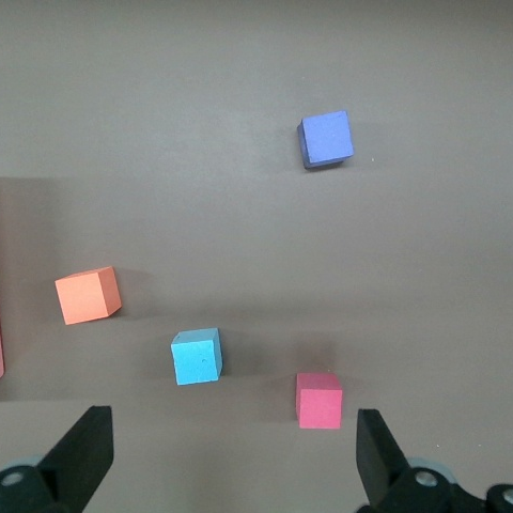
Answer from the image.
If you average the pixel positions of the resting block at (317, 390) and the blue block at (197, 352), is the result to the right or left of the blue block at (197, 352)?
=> Right.
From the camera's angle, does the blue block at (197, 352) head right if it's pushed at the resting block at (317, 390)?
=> Yes.
